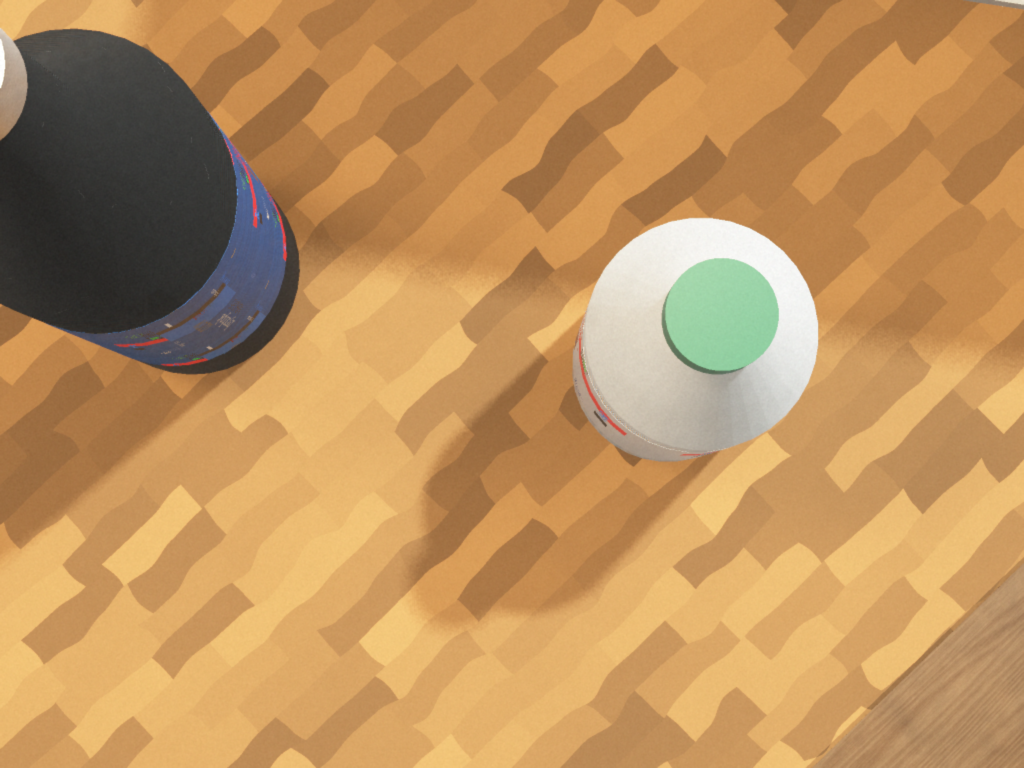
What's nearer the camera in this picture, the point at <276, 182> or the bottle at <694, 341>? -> bottle at <694, 341>
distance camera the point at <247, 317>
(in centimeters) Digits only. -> 59.1
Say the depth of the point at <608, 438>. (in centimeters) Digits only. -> 64.4
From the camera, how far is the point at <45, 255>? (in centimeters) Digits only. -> 44.3
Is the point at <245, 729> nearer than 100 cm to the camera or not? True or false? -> true
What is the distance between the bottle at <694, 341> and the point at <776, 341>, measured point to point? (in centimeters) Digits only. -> 3.8
